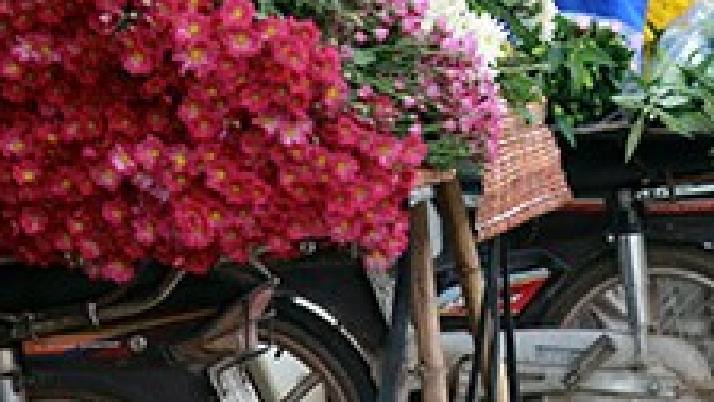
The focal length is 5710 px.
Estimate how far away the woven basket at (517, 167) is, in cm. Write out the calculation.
Opposite edges: (511, 109), (511, 230)
Physical span ≈ 27.9 cm
Span in pixels = 230 - 109 = 121 px
Depth = focal length × physical span / span in pixels = 5710 × 27.9 / 121 = 1316.6 cm
